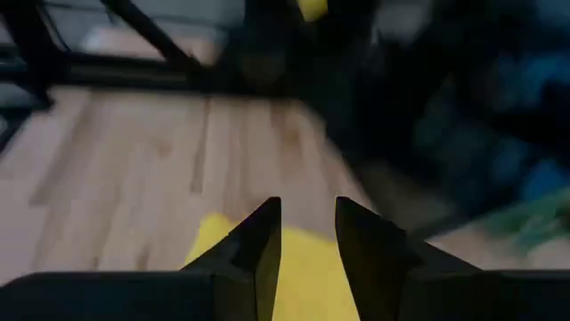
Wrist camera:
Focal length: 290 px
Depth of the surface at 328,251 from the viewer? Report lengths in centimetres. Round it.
Approximately 30 centimetres.

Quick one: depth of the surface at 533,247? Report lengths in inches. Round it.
Around 13 inches.

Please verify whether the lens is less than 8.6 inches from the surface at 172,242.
no

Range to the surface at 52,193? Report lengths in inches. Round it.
Depth: 12 inches.

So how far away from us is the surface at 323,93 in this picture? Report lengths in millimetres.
That's 211 millimetres.

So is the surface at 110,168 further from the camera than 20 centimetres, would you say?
yes

